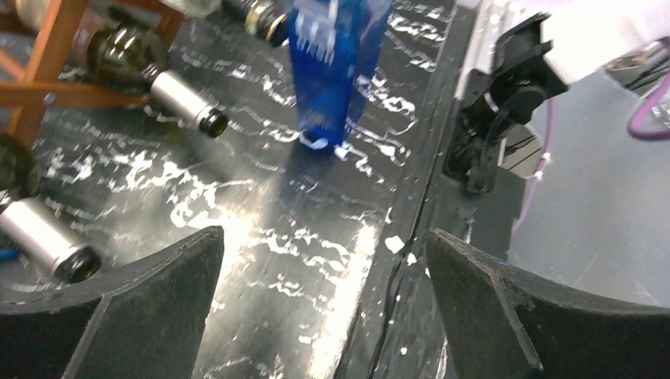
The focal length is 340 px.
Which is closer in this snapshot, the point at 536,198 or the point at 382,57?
the point at 536,198

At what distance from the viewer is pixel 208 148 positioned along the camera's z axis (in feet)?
1.273

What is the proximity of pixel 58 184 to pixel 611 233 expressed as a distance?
0.674 meters

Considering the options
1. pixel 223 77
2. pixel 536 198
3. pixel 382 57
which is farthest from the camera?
pixel 382 57

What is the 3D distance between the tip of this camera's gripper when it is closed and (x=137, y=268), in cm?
7.5

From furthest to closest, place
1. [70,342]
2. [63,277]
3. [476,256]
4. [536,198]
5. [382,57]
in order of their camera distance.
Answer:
[382,57] → [536,198] → [63,277] → [476,256] → [70,342]

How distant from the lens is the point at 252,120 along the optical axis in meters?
0.414

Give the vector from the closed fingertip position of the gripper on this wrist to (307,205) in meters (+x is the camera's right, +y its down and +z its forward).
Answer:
(-0.021, -0.003, 0.238)

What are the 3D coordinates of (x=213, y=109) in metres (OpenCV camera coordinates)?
(-0.102, -0.074, 0.303)

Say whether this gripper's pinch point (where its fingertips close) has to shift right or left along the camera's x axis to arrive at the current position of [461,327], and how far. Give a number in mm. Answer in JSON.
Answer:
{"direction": "right", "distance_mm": 45}

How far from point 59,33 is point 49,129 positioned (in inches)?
5.46

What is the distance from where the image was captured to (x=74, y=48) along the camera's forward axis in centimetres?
29.2

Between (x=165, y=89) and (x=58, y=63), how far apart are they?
84 millimetres

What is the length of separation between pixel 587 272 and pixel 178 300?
1.642 ft

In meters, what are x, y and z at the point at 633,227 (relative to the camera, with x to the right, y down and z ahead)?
(0.428, 0.049, 0.474)

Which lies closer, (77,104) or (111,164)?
(77,104)

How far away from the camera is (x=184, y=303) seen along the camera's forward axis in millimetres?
110

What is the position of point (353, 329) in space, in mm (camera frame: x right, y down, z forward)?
(25, 140, 347)

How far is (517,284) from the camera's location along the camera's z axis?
8.3 cm

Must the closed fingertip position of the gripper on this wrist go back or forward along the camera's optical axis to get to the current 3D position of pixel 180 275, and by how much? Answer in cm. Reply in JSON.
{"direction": "back", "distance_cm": 4.3}

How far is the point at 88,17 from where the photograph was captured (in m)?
0.285

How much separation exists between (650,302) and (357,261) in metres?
0.389

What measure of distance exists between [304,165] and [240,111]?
0.338 ft

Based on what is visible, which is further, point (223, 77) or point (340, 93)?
point (223, 77)

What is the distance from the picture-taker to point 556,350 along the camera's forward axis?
0.210ft

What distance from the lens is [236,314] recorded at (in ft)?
1.080

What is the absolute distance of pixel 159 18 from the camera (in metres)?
0.345
